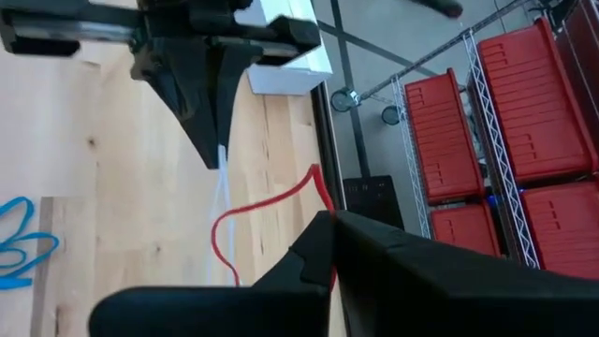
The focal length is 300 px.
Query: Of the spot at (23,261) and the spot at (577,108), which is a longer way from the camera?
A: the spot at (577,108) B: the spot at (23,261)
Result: A
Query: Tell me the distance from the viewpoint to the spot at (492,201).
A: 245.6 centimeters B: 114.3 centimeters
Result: B
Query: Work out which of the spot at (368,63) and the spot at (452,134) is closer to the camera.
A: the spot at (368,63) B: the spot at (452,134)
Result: B
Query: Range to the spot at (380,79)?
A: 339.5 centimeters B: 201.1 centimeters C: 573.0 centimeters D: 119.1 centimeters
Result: B
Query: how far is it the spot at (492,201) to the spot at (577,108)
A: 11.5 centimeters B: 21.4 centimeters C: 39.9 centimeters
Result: C
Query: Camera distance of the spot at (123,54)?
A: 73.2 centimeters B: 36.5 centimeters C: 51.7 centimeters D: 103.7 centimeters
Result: B
